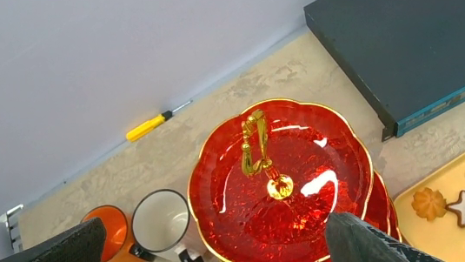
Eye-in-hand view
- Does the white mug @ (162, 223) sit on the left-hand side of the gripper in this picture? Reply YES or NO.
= YES
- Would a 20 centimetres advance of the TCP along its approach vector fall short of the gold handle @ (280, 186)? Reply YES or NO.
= NO
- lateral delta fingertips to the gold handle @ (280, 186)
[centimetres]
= right by 4.2
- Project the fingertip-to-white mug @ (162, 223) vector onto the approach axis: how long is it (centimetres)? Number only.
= 21.7
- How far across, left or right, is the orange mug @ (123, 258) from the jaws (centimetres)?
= left by 15.9
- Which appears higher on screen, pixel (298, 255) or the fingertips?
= the fingertips
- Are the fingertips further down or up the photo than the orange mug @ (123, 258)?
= up
